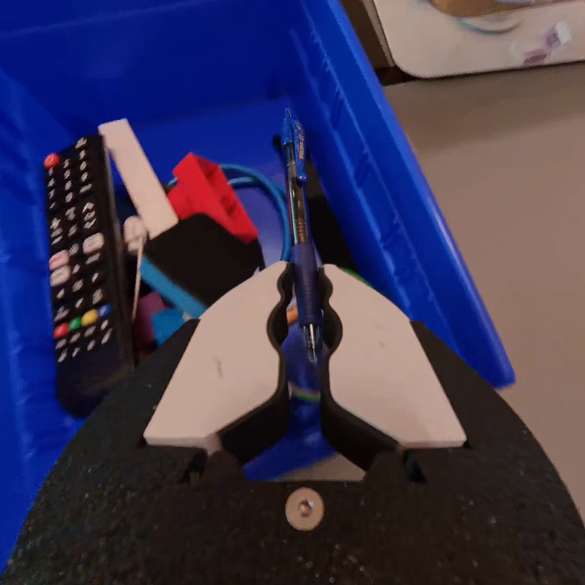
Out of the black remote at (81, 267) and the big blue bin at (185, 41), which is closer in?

black remote

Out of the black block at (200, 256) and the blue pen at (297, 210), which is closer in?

blue pen

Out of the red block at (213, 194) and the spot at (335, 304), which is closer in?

spot at (335, 304)

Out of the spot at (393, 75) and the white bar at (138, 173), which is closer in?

white bar at (138, 173)

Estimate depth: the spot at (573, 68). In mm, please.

302

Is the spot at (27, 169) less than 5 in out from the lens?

no

